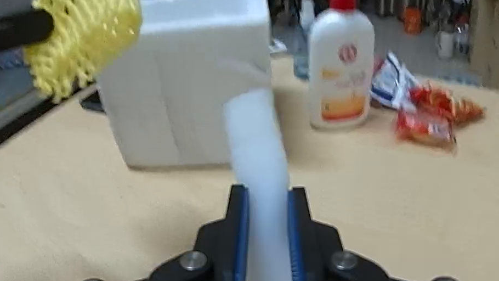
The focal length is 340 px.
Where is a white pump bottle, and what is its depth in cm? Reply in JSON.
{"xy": [341, 71], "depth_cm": 36.7}
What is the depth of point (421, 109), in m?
0.405
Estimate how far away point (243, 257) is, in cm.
8.3
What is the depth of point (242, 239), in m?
0.089
